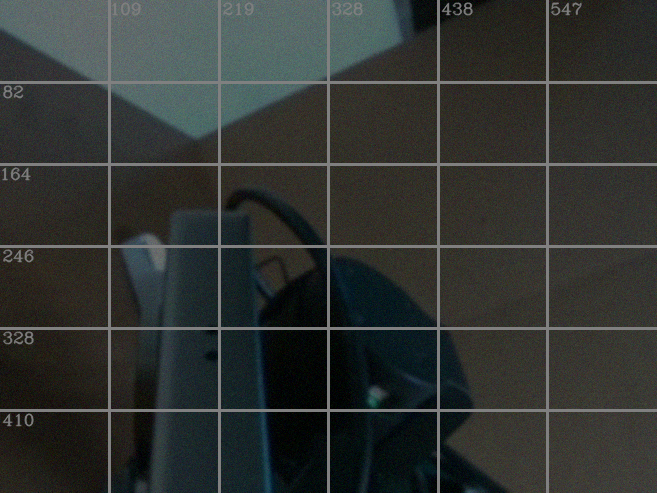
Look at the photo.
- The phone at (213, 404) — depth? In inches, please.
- 3.4 in
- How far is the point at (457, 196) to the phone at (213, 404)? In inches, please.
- 40.9 in
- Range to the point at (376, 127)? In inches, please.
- 44.6 in
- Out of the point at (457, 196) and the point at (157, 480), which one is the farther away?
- the point at (457, 196)
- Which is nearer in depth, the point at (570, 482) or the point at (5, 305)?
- the point at (5, 305)
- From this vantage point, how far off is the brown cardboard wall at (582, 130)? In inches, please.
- 42.4 in
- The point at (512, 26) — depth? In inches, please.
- 43.6 in
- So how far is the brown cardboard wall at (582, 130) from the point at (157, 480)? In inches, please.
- 42.4 in
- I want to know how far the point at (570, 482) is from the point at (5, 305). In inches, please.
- 31.4 in
